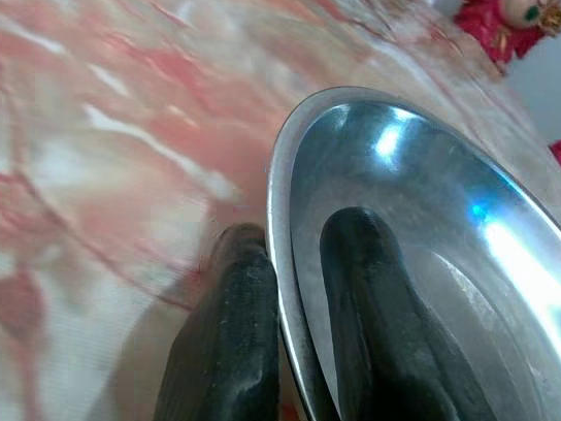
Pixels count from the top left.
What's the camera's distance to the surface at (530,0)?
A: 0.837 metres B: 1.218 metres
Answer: B
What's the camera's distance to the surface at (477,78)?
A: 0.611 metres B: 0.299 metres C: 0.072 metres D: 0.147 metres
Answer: A
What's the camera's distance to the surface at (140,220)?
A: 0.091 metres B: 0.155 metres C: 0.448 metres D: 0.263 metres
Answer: B
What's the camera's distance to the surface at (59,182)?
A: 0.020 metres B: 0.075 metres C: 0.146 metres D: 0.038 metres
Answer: C
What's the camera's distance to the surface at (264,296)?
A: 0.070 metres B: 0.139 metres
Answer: A
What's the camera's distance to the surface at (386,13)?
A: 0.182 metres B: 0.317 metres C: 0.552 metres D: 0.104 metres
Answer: C
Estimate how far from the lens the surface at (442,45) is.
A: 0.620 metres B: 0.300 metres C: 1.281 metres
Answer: A
